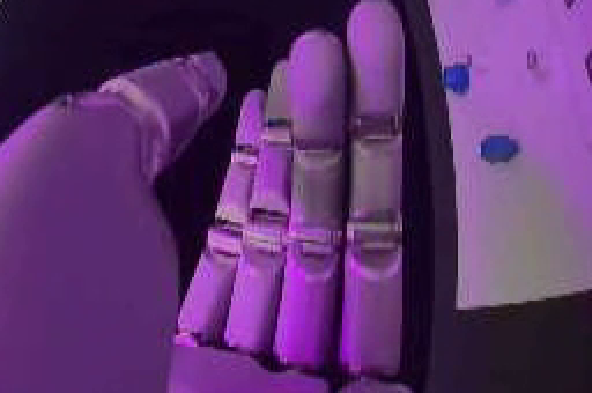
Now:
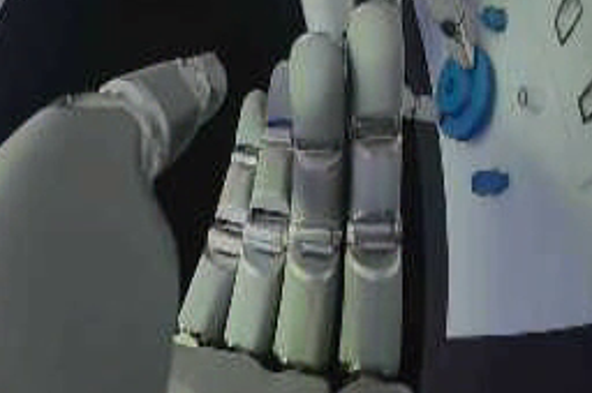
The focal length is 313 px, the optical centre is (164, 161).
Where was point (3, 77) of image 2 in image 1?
[7, 64]
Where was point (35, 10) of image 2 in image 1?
out of view
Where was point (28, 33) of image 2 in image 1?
[32, 19]
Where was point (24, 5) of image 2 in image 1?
out of view
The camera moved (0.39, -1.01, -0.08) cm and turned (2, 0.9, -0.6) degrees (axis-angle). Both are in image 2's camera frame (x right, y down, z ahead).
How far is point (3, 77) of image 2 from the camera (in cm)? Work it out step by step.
In image 1: (7, 64)
Lens distortion: too large to triangulate
Depth ≈ 114.9 cm
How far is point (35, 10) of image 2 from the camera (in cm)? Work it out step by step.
In image 1: out of view, so can't triangulate
Depth ≈ 121.9 cm
